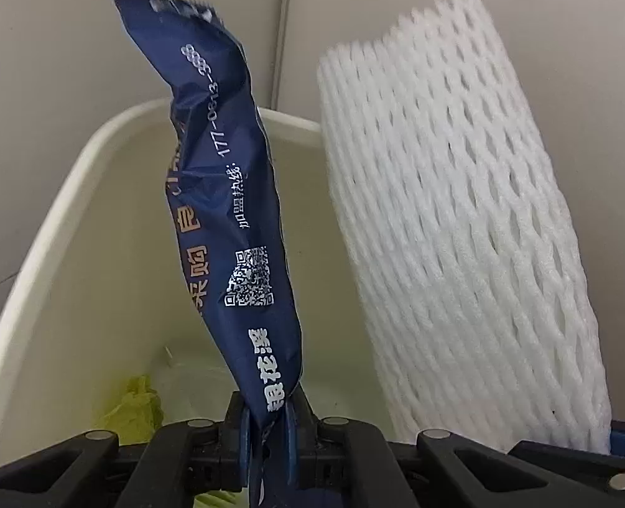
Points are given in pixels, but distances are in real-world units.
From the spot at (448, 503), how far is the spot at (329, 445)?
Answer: 29mm
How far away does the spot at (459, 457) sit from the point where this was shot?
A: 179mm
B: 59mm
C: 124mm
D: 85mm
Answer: D
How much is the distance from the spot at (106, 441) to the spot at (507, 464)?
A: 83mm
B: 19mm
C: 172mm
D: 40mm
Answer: A
